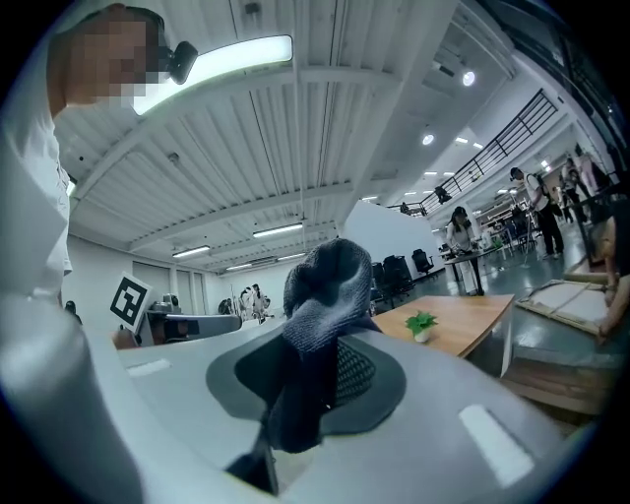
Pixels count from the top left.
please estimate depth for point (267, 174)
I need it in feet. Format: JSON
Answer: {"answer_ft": 6.9}
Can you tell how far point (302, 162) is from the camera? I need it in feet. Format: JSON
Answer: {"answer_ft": 6.7}
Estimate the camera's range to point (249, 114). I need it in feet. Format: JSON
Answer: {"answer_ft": 3.8}
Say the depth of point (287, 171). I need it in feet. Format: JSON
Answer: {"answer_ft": 7.1}
